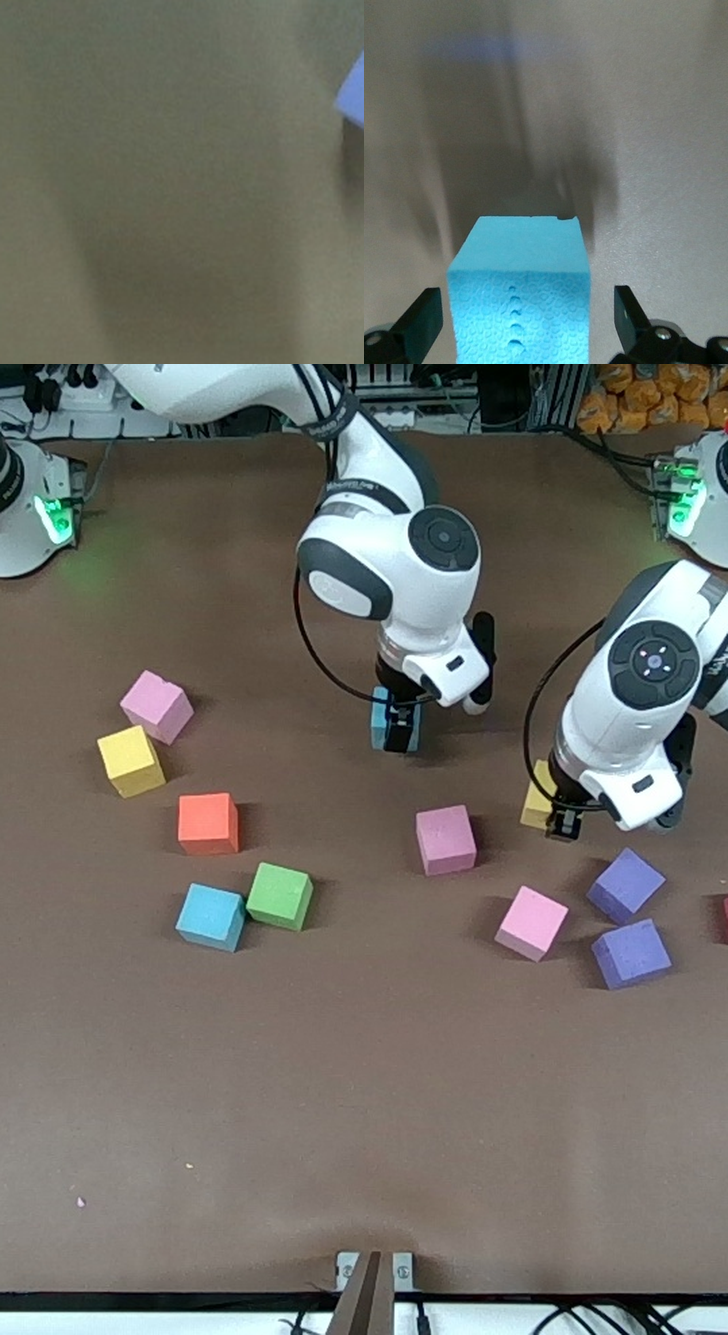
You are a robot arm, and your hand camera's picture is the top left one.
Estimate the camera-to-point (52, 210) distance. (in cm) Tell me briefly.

The range from the camera to point (52, 210) is 26.8 cm.

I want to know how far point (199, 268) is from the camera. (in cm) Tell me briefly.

Seen from the camera, point (199, 268) lies at a depth of 25.6 cm.

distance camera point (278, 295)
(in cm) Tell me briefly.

Looking through the camera, point (278, 295) is about 24.9 cm away.

